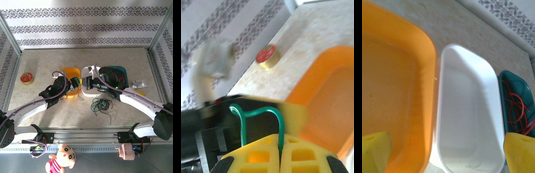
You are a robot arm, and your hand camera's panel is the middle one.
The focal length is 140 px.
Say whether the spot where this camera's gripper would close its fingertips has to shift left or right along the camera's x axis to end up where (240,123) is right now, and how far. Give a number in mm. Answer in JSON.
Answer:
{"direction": "left", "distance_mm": 29}

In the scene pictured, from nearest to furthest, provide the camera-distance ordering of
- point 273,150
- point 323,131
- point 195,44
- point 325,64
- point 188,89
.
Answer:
point 273,150 → point 323,131 → point 325,64 → point 195,44 → point 188,89

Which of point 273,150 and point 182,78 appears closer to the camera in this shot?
point 273,150

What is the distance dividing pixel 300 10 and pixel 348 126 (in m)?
0.581

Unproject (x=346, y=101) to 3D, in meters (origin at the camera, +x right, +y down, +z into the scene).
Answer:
(0.176, 0.033, 0.302)

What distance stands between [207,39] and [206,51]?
50.3cm

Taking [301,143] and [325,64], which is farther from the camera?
[325,64]

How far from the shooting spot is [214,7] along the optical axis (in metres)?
0.565

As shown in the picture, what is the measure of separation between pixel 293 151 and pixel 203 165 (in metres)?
0.091

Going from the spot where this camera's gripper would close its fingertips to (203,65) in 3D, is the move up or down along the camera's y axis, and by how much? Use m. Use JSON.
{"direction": "up", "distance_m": 0.057}

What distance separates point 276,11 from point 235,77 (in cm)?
38.5

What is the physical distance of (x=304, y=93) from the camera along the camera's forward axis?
0.353 meters

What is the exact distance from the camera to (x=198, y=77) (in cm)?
14.3

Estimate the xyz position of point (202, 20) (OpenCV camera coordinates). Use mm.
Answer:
(-248, -254, 558)

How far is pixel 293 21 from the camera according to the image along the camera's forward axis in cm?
63.2

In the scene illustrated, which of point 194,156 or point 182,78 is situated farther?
point 182,78

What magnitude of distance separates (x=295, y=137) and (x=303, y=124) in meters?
0.048

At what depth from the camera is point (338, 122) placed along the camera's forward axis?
0.291m

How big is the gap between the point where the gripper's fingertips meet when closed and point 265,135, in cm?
2.1

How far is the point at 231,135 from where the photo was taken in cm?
11.9

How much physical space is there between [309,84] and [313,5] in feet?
1.444

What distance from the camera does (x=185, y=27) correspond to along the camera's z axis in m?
0.539

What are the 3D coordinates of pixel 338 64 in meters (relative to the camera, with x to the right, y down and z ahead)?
(0.187, -0.056, 0.359)

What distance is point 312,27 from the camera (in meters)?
0.529

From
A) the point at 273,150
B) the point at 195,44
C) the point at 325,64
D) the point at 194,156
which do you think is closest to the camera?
the point at 273,150

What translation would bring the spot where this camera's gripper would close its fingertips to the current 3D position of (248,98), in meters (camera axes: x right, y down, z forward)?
(-0.022, -0.027, 0.021)

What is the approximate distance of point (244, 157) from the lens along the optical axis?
6.5cm
